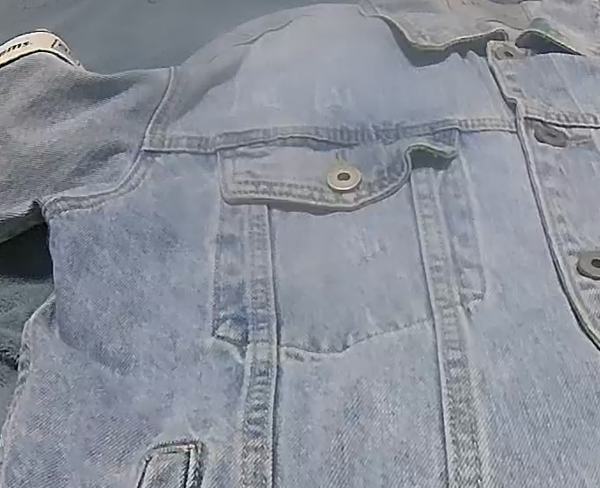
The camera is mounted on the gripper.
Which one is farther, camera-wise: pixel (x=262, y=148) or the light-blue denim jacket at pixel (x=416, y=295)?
Pixel (x=262, y=148)

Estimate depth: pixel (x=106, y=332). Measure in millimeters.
255 mm

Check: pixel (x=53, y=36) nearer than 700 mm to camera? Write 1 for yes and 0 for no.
1

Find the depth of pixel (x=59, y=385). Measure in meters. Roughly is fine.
0.23 m

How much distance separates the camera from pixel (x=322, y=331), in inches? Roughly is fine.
10 in

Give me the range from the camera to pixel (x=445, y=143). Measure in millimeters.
336 mm

